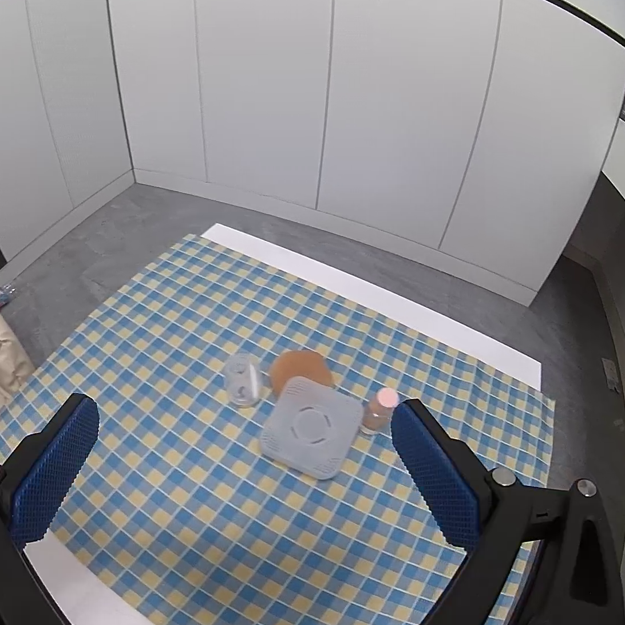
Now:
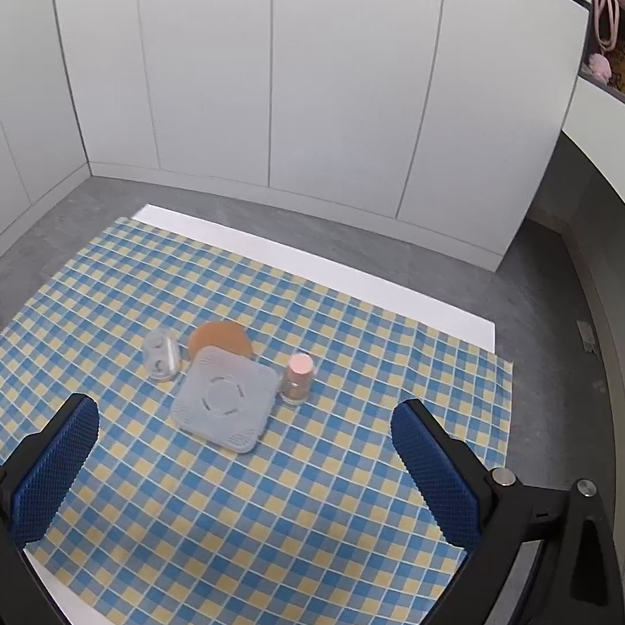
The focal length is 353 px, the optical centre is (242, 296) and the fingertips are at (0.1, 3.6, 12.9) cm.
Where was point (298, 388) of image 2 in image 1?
[378, 419]
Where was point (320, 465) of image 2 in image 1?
[392, 491]
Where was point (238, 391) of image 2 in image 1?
[326, 421]
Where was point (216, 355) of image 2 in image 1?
[305, 385]
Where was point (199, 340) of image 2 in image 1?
[285, 369]
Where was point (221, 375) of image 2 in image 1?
[310, 405]
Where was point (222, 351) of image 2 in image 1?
[310, 382]
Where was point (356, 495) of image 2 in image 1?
[421, 520]
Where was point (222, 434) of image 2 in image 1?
[307, 462]
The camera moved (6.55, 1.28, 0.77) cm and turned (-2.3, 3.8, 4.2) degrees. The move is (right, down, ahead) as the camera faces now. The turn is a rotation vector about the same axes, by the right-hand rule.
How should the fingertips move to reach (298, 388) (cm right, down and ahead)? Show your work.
Same point in image 1: (378, 419)
Lens distortion: too large to triangulate
Estimated depth ≈ 29.4 cm
Right of the camera ≈ 4.8 cm
Down from the camera ≈ 7.9 cm
From the fingertips = (right, down, depth) − fingertips = (4.8, 7.9, 29.4) − (0.1, 3.6, 12.9) = (4.7, 4.3, 16.5) cm
Is that point where the fingertips would close? no
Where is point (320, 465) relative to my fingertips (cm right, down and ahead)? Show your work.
Same point in image 1: (392, 491)
Lens distortion: too large to triangulate
Estimated depth ≈ 28.2 cm
Right of the camera ≈ 6.9 cm
Down from the camera ≈ 14.9 cm
From the fingertips = (right, down, depth) − fingertips = (6.9, 14.9, 28.2) − (0.1, 3.6, 12.9) = (6.8, 11.3, 15.3) cm
Is that point where the fingertips would close? no
